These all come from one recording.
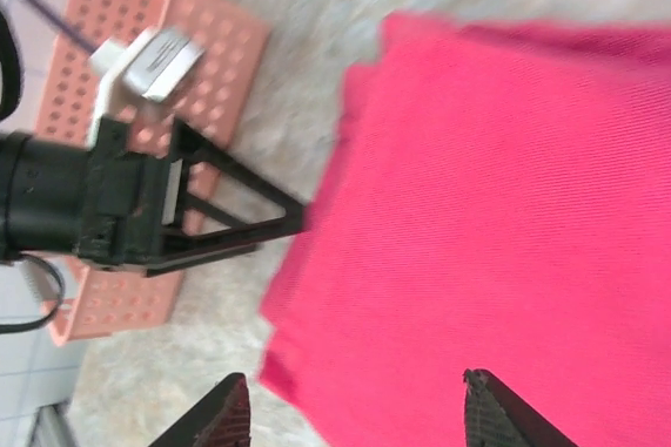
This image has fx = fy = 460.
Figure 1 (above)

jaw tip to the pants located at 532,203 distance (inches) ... 5.2
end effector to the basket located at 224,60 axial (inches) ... 11.1
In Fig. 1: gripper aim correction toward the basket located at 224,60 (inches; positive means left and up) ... (3.7, 1.5)
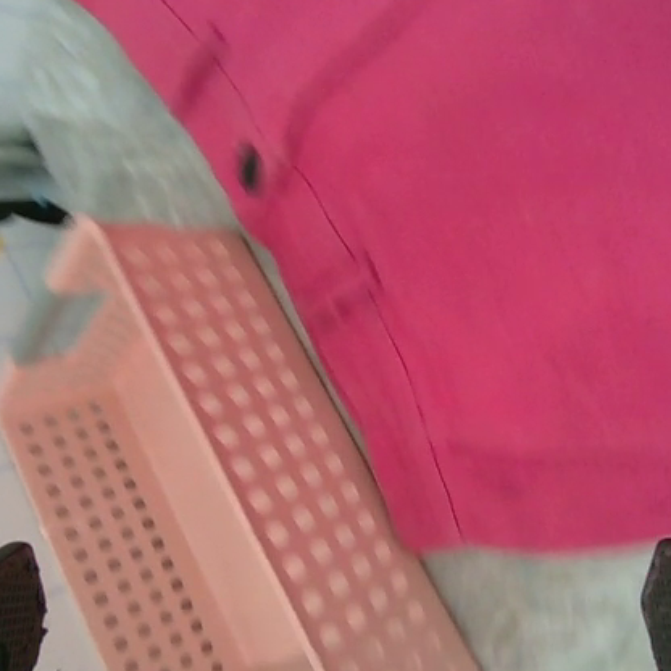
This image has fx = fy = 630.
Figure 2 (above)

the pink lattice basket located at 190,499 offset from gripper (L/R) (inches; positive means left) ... 3.9
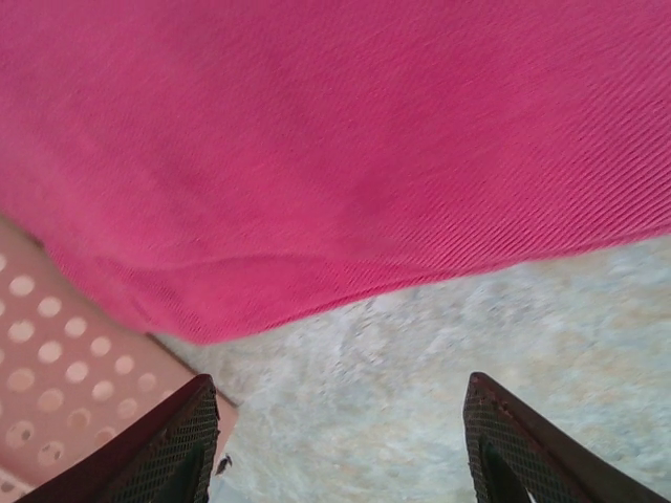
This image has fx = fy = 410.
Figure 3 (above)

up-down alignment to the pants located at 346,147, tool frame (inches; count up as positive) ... 1.9
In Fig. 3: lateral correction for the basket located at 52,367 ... left
